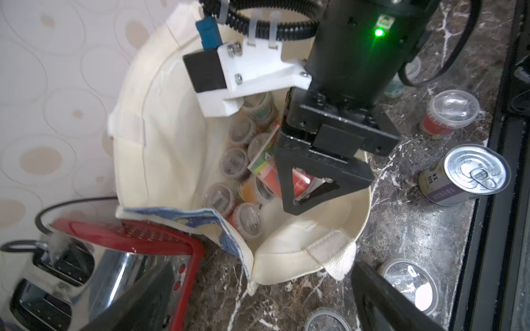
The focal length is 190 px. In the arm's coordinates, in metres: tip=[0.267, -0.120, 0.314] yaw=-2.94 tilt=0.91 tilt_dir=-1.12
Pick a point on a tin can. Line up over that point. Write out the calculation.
Tin can: at (464, 177)
Going straight down, the gripper lands at: (293, 260)
Error right in the picture ~ 0.238 m
Error up in the picture ~ 0.099 m
Picture right, in the arm's axes = (cos(yaw), sin(yaw)) = (cos(-2.94), sin(-2.94)) = (-0.980, -0.200)
Picture up, in the arm's axes = (-sin(yaw), cos(yaw)) = (0.200, -0.980)
Move = error right * picture right + error up * picture up = 0.238 * (-0.980, -0.200) + 0.099 * (0.200, -0.980) = (-0.213, -0.145) m
New position = tip + move = (0.267, -0.120) + (-0.213, -0.145) = (0.054, -0.265) m
Distance to move = sqrt((-0.213)**2 + (-0.145)**2) = 0.258 m
Lined up to begin with (within 0.02 m)? 0.258 >= 0.02, so no
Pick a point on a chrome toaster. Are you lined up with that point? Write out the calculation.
Chrome toaster: at (85, 272)
Going straight down, the gripper lands at: (293, 260)
Error right in the picture ~ -0.306 m
Error up in the picture ~ -0.020 m
Picture right, in the arm's axes = (cos(yaw), sin(yaw)) = (cos(-2.94), sin(-2.94)) = (-0.980, -0.200)
Picture up, in the arm's axes = (-sin(yaw), cos(yaw)) = (0.200, -0.980)
Move = error right * picture right + error up * picture up = -0.306 * (-0.980, -0.200) + (-0.020) * (0.200, -0.980) = (0.296, 0.081) m
New position = tip + move = (0.267, -0.120) + (0.296, 0.081) = (0.563, -0.039) m
Distance to move = sqrt(0.296**2 + 0.081**2) = 0.307 m
Lined up (within 0.02 m)? 0.307 >= 0.02, so no
